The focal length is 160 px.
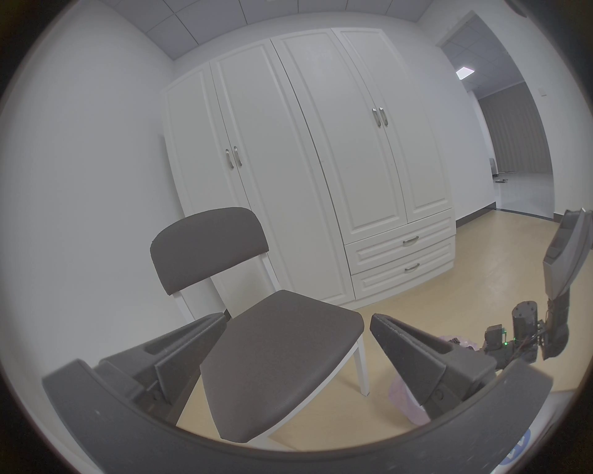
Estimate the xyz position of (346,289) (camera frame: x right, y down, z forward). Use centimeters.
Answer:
(29.1, 30.2, 88.8)

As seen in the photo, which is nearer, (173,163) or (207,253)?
(207,253)

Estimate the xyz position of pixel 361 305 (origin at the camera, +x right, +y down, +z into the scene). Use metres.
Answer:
(0.413, 0.432, 0.929)

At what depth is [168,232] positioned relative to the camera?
0.408 metres

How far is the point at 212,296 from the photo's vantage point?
113.7 centimetres

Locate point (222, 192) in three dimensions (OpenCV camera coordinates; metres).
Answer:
(-0.384, -0.234, 0.772)

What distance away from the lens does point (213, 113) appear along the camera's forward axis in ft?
2.208

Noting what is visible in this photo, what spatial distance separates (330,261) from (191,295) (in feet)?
3.045

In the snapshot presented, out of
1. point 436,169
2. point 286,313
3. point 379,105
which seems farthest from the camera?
point 436,169

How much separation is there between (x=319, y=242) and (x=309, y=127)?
0.587 meters

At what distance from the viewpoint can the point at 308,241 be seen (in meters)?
0.825

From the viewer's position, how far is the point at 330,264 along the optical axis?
2.794 feet

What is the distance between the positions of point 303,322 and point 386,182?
0.773 meters

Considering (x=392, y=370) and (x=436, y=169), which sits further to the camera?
(x=436, y=169)

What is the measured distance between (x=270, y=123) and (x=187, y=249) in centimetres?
69.2

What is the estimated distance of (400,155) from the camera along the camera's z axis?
71.0 centimetres

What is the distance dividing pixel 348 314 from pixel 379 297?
70.2 centimetres

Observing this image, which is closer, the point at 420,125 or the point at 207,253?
the point at 207,253

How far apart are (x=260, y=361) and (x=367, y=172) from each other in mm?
872

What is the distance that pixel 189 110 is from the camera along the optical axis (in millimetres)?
661

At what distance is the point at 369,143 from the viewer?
704 millimetres

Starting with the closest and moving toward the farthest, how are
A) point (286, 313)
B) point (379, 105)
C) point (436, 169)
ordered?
point (286, 313) → point (379, 105) → point (436, 169)

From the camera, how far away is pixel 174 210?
39.14 inches
